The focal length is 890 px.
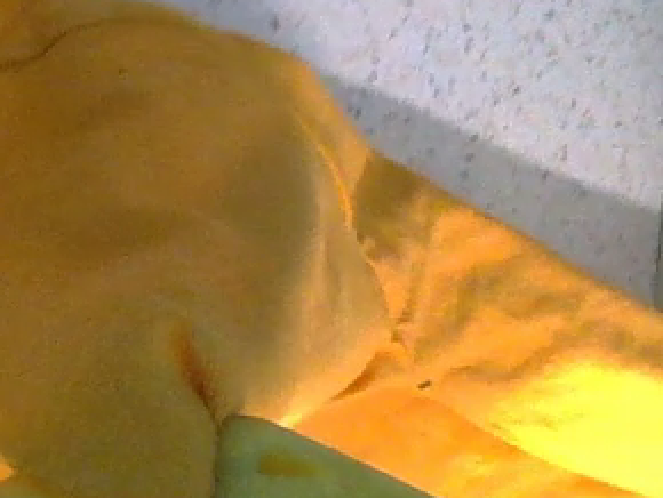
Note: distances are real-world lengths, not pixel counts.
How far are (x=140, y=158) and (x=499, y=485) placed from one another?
0.211m

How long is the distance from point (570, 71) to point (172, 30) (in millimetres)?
191

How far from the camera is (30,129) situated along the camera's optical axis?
6.99 inches

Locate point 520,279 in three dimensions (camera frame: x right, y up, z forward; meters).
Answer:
(0.056, -0.008, 0.283)

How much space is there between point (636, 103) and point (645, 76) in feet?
0.044

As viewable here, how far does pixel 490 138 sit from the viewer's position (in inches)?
12.79

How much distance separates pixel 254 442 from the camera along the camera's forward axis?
85 mm

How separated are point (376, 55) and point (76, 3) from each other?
111 mm

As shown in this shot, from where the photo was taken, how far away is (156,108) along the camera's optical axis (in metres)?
0.180

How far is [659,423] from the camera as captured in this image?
0.308m

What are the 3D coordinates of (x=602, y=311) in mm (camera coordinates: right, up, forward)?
(81, -18, 292)

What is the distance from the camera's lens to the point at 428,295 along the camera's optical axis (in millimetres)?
271

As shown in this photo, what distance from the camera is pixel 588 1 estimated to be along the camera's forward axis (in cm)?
35.6

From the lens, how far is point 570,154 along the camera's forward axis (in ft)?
1.164

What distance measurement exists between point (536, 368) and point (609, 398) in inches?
1.12

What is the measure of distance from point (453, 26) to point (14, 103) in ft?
0.565

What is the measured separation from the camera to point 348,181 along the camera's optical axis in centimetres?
25.7

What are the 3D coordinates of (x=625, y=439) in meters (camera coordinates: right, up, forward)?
(0.091, -0.059, 0.308)
